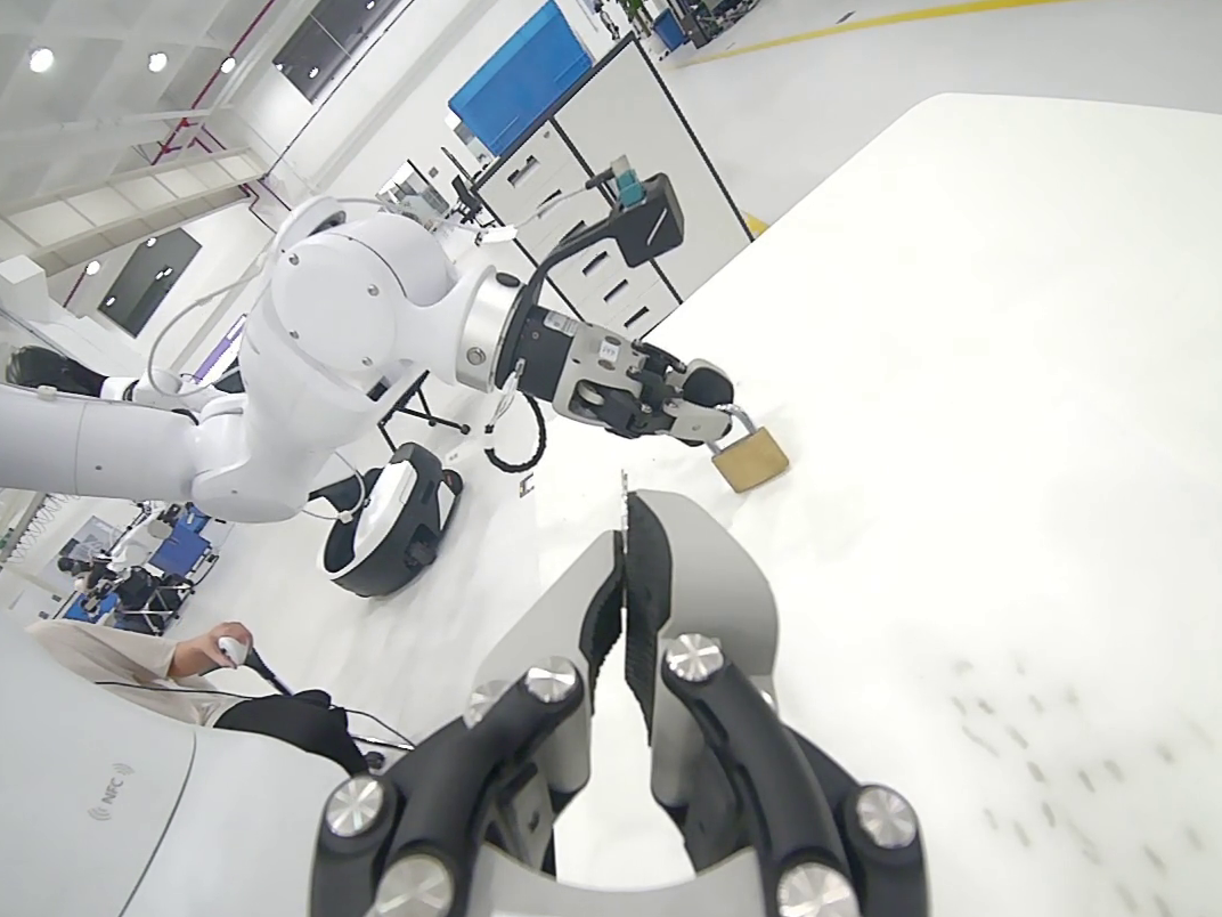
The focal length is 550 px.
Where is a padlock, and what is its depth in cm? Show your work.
Pixel: (752, 457)
Edge pixels: (716, 466), (764, 430)
Size in the image = sqrt((764 - 716)^2 + (466 - 430)^2) = 60 px
True size ≈ 4.0 cm
Depth = focal length * true size / size in the image = 550 * 4.0 / 60 = 36.7 cm
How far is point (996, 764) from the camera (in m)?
0.21
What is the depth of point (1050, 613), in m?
0.23
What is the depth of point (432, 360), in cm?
33.4
